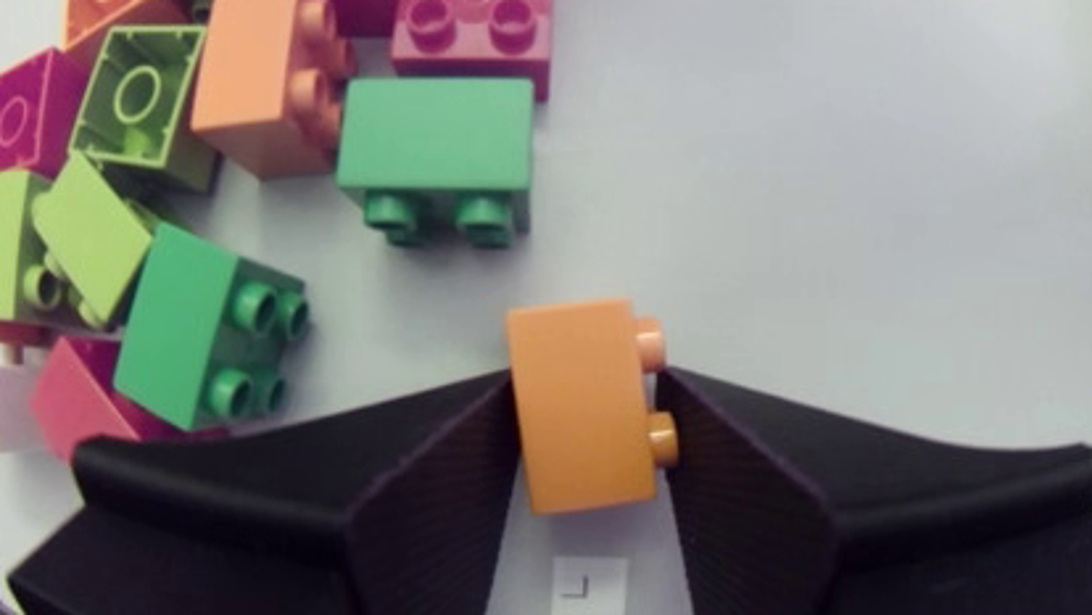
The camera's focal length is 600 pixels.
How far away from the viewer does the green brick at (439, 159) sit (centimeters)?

9.2 cm

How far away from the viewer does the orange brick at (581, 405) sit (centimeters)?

8.9 cm

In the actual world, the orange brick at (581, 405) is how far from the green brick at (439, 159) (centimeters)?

4.4 cm

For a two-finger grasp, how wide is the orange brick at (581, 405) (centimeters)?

2.0 cm

